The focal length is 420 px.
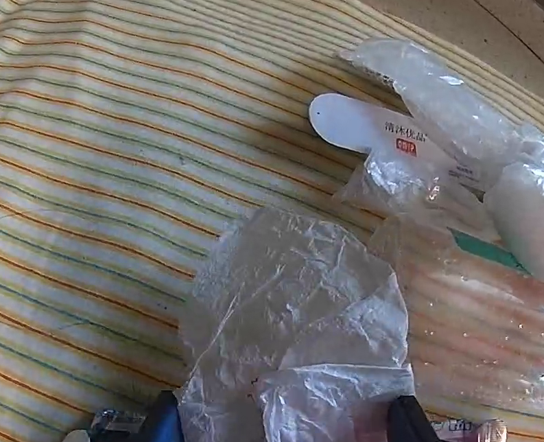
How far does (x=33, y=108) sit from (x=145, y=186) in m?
0.070

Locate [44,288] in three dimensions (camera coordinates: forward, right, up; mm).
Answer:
(127, -77, -20)

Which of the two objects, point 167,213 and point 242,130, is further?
point 242,130

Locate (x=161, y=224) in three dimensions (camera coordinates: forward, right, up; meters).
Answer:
(0.148, -0.039, 0.000)

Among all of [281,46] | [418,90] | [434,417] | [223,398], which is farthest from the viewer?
[281,46]

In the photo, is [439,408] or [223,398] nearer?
[223,398]

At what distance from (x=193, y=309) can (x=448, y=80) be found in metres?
0.161

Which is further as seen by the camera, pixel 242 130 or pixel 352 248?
pixel 242 130

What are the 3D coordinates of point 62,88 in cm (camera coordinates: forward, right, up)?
(16.9, -9.3, 6.3)

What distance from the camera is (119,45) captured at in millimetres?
189

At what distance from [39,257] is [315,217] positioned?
104 mm

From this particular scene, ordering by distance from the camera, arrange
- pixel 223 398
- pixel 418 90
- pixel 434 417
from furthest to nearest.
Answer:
1. pixel 418 90
2. pixel 434 417
3. pixel 223 398

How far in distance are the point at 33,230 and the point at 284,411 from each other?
108mm

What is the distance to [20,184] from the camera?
14.3 cm

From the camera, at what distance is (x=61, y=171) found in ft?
0.491

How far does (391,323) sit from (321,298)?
1.9 centimetres

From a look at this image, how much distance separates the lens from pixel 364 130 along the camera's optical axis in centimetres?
17.1

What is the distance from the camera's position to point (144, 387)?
121 mm

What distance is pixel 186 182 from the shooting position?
15.9cm

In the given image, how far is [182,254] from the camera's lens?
0.145m

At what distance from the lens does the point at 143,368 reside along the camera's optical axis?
124 mm

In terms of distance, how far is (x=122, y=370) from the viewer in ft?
0.399

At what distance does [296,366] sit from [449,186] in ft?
0.367
